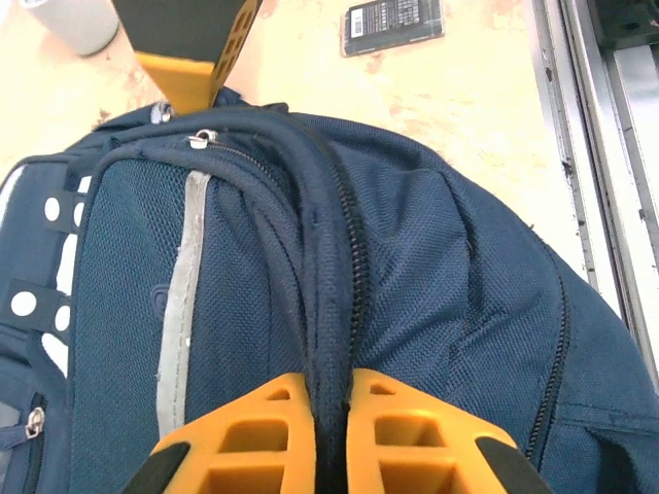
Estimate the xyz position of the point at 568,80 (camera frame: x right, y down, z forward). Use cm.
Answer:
(18.3, -12.3, 29.8)

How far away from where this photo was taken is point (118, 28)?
0.504 m

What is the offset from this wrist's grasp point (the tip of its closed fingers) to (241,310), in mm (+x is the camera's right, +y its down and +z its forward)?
(-28, -13, 35)

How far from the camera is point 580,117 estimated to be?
28.6 cm

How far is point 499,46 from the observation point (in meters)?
0.319

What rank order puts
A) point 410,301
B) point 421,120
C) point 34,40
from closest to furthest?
1. point 410,301
2. point 421,120
3. point 34,40

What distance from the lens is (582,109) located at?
288 mm

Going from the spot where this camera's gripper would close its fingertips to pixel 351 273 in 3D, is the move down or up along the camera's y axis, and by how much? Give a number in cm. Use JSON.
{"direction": "up", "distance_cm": 2.8}

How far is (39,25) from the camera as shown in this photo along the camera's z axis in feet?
1.881

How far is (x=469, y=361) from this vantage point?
0.399ft

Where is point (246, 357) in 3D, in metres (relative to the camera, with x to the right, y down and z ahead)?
(-0.025, 0.036, 0.129)

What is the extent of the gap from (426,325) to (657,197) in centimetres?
22.0

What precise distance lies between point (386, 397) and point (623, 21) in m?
0.346

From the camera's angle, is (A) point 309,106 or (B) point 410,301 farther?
(A) point 309,106

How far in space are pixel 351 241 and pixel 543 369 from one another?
84 millimetres

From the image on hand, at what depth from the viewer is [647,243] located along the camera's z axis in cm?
23.7

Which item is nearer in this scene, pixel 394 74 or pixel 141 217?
pixel 141 217

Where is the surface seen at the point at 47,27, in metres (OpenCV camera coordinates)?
(-0.325, -0.254, 0.465)

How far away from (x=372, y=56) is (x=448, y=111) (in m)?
0.096

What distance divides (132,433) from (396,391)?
0.110 meters

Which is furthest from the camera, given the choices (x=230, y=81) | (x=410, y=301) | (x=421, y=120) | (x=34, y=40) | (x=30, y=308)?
(x=34, y=40)

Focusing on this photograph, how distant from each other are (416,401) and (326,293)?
2.7 centimetres

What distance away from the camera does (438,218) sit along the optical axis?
0.438 feet

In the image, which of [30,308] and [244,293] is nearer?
[244,293]

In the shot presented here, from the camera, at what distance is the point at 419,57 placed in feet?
1.115

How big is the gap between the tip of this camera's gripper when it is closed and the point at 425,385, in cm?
3.8

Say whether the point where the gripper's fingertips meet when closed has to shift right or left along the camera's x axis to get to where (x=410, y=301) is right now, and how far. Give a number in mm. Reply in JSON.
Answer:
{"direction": "right", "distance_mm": 25}
